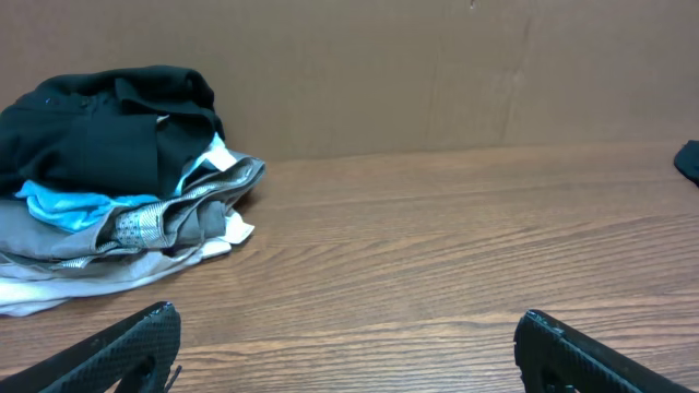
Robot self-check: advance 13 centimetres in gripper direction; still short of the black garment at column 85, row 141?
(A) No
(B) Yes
(B)
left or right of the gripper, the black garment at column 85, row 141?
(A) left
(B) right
(A)
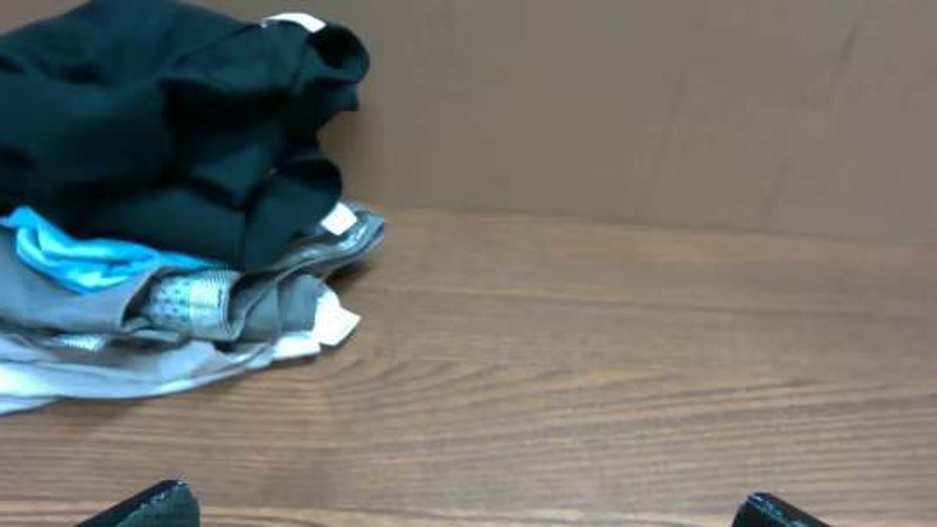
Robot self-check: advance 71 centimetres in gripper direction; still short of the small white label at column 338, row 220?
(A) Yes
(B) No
(B)
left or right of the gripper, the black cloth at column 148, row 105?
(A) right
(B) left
(B)
